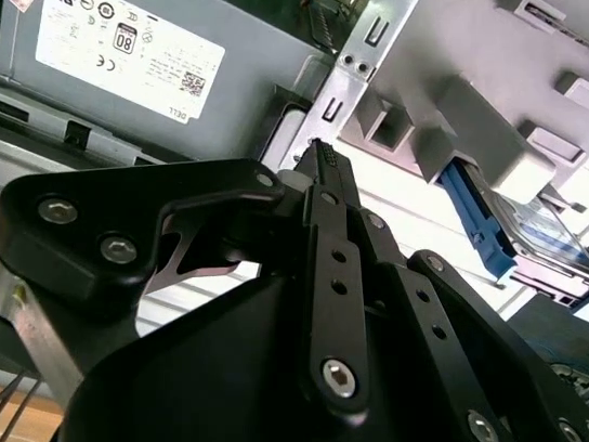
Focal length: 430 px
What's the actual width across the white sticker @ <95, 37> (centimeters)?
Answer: ~4.1 centimeters
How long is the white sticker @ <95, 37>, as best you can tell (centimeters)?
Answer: ~7.7 centimeters
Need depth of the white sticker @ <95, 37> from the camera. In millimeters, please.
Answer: ~188 millimeters
